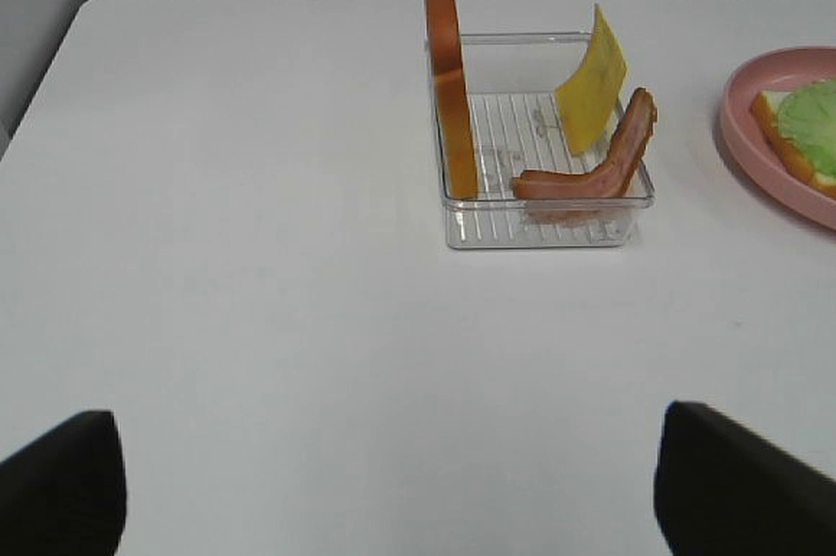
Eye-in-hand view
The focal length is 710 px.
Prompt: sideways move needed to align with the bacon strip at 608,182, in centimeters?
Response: Best guess: 15.7 cm to the right.

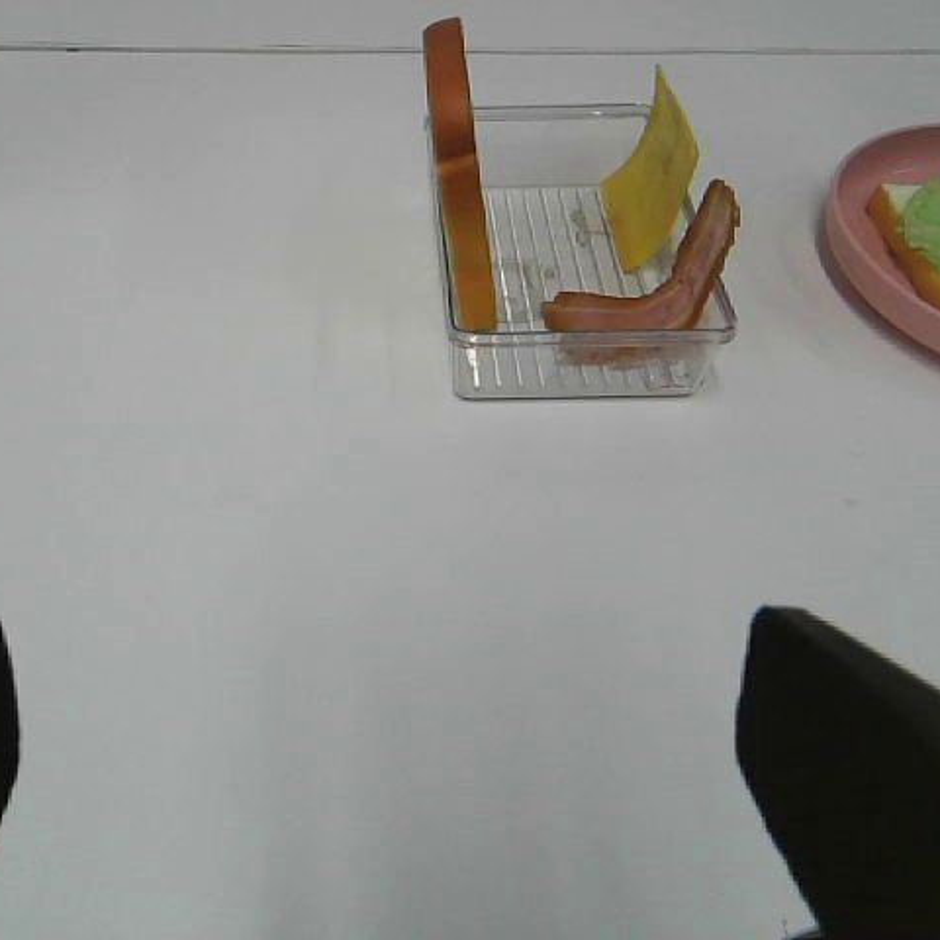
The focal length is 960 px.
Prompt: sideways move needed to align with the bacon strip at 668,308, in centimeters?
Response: Best guess: 15.5 cm to the right.

